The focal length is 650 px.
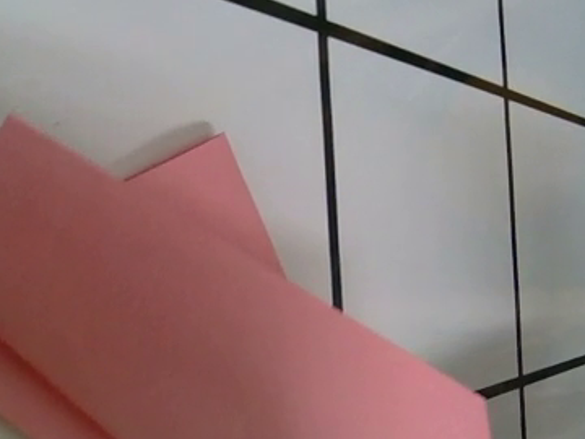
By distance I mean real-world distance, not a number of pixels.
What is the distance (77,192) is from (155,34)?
4.5cm

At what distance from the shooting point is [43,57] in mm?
105

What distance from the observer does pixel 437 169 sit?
0.642 ft

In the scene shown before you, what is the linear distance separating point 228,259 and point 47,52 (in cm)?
4.5

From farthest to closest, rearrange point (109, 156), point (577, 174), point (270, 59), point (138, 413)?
point (577, 174)
point (270, 59)
point (109, 156)
point (138, 413)

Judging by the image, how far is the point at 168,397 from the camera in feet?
0.305

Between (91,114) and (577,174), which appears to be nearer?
(91,114)

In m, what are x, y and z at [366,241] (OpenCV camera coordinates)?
(0.018, 0.006, 0.166)

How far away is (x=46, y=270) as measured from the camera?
8.4cm

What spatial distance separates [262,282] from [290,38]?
7.0 cm

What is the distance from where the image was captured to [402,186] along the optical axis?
0.593 ft

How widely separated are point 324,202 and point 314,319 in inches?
2.01

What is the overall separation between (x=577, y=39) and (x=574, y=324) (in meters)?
0.122

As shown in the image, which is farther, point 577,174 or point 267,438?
point 577,174

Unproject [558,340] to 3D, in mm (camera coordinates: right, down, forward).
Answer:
(102, 47, 253)

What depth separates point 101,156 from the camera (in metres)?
0.111

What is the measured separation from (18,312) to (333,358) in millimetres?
53

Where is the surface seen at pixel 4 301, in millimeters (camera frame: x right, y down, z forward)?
(-38, 11, 80)

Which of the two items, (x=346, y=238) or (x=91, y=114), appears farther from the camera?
(x=346, y=238)

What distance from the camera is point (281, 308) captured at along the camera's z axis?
4.15 inches

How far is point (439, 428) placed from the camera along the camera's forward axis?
0.116 meters

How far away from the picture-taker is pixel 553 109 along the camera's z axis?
268 millimetres

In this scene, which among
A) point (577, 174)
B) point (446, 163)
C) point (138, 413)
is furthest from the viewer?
point (577, 174)
